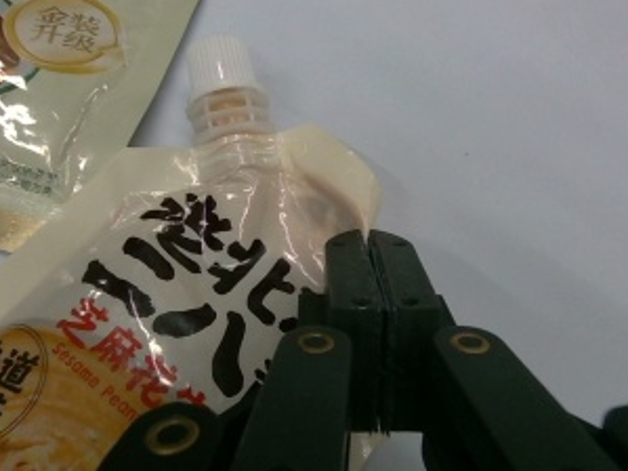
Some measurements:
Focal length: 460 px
distance the cream spouted pouch near (89, 335) and point (87, 85)
Use a full sentence.
Between the cream spouted pouch near (89, 335) and point (87, 85), the distance is 7.7 centimeters.

Kindly provide the distance between point (64, 32) and point (74, 183). Use a full sentence.
The straight-line distance between point (64, 32) and point (74, 183) is 4.9 centimeters.

Please report the distance between the lens and the cream spouted pouch near (89, 335). Use a full sentence.
The cream spouted pouch near (89, 335) has a depth from the camera of 8.0 centimeters.

Is point (87, 85) nearer the camera than point (238, 347) is? Reply YES or NO.
NO.

Distance of point (11, 152) relative to point (95, 93)? Tell me briefly.
Straight-line distance, point (95, 93) to point (11, 152): 2.6 centimeters.

does the camera sit more than 20 centimeters from point (253, 183)
Reply YES or NO.
NO.

Determine whether point (64, 32) is located at a distance greater than 18 centimeters from the camera. Reply YES or NO.
NO.

Estimate, in the real 3D scene, the distance from point (238, 347) to point (253, 183). Use a full sentence.
The real-world distance between point (238, 347) and point (253, 183) is approximately 3.4 centimeters.

